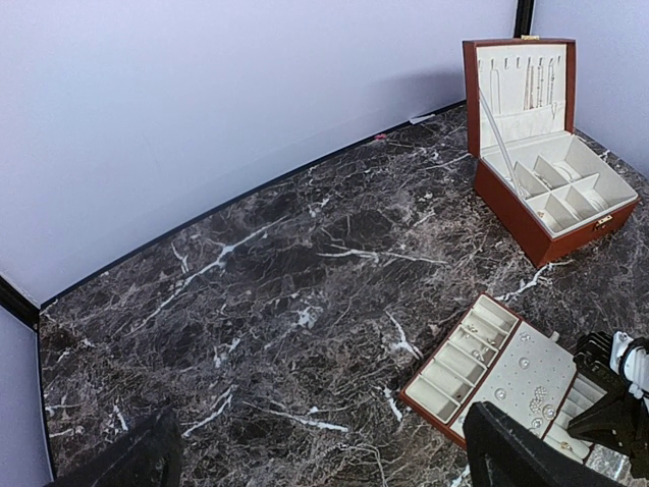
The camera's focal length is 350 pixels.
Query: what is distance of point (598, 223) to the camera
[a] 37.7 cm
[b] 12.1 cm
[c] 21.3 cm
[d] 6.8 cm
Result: a
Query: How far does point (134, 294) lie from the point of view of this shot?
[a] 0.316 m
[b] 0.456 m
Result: b
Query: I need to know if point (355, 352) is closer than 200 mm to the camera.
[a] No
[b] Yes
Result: a
